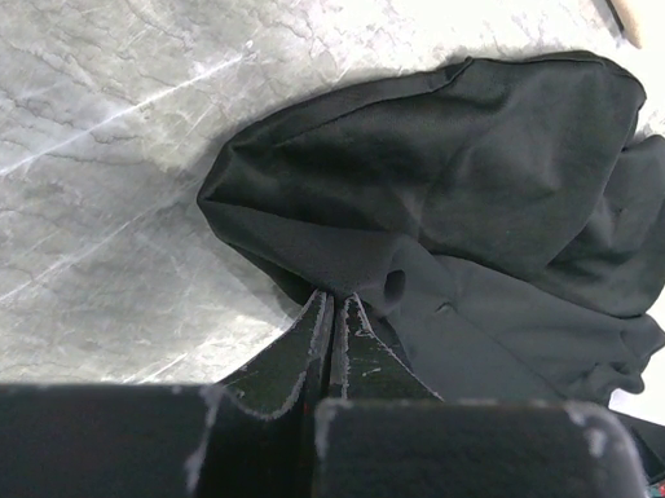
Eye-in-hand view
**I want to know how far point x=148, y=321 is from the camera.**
21.1 centimetres

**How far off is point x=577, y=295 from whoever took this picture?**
36.7 centimetres

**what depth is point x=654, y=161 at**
32.6 centimetres

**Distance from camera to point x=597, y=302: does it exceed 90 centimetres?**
no

